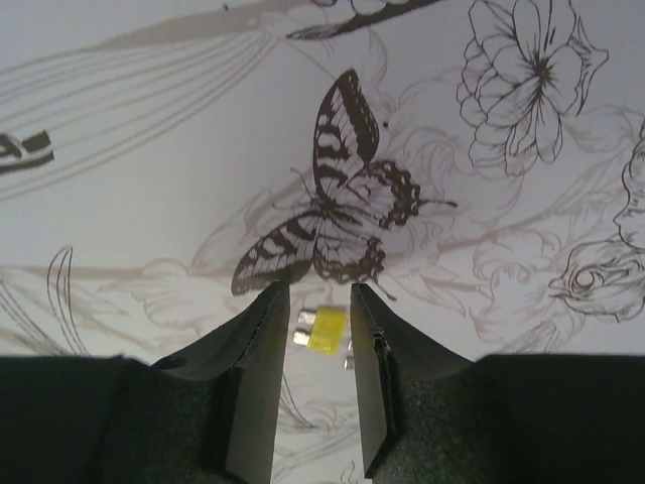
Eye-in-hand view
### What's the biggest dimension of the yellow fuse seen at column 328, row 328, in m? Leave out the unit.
0.020

